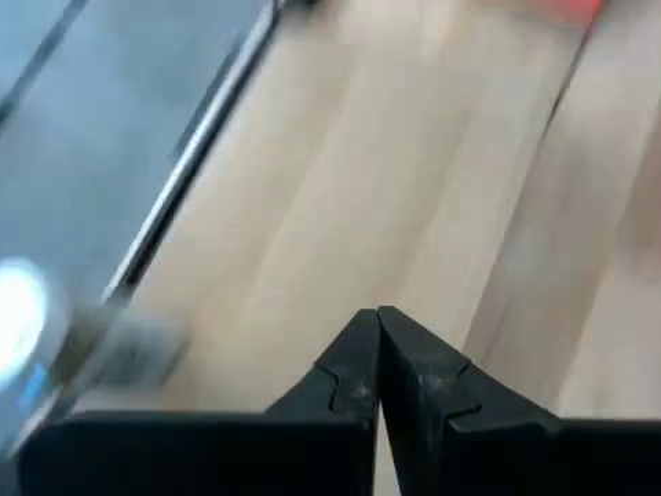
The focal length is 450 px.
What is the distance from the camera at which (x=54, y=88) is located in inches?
63.19

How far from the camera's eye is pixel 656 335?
25.3cm

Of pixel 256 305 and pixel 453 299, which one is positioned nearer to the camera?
pixel 453 299

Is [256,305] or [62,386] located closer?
[62,386]

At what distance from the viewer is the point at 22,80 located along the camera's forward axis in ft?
5.42

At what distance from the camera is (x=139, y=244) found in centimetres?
30.5

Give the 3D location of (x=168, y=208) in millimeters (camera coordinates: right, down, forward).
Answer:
(-110, -27, 303)

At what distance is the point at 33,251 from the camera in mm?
1406

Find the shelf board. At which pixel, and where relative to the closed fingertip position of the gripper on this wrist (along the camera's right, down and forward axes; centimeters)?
[362,248], offset (0.9, -1.9, 15.1)

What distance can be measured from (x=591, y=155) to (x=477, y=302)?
5.55 inches

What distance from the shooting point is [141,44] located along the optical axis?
1.58 m

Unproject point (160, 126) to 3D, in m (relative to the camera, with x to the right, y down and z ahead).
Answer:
(-0.554, -0.397, 1.449)

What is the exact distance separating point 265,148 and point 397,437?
0.24 meters

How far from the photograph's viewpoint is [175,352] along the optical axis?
26.1 centimetres

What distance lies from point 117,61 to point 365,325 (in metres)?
1.80

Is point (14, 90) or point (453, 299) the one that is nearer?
point (453, 299)

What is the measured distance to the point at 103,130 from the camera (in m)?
1.50

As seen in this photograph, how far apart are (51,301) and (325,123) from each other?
189 millimetres
